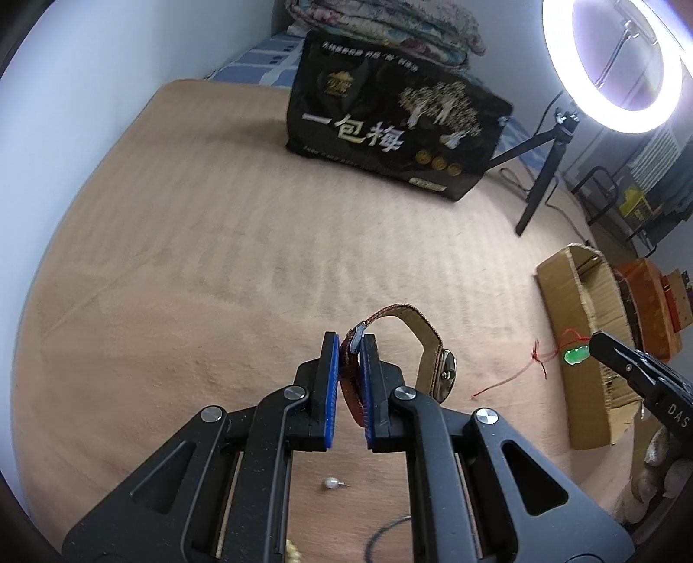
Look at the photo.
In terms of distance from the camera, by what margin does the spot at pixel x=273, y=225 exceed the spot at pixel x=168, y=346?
7.2 centimeters behind.
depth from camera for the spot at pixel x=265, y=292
Roughly 19.8 centimeters.
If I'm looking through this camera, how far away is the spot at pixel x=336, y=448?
It's 15.6 centimeters away.
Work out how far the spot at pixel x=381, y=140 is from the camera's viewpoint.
I'd estimate 26.4 centimeters.
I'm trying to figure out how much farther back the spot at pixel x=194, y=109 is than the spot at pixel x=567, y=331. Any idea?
The spot at pixel x=194, y=109 sits 5.9 centimeters further back.
